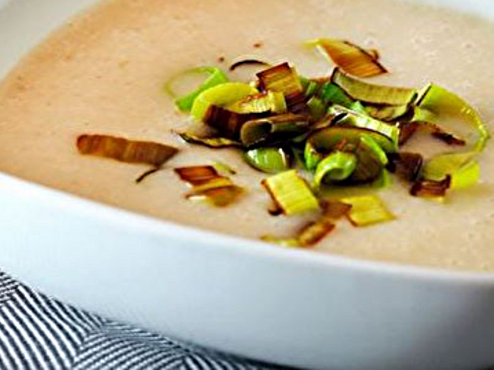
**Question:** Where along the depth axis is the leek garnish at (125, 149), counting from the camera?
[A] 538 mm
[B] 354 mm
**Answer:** [A]

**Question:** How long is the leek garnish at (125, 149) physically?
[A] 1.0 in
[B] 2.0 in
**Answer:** [A]

